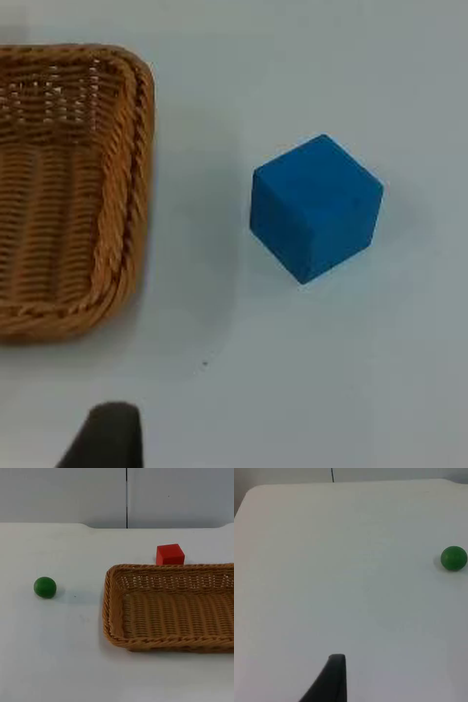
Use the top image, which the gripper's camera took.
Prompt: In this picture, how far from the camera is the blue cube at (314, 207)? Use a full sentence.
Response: From the lens, the blue cube at (314, 207) is about 45.3 centimeters away.

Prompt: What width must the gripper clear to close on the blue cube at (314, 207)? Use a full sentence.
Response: To grasp the blue cube at (314, 207), the gripper must open about 6.9 centimeters.

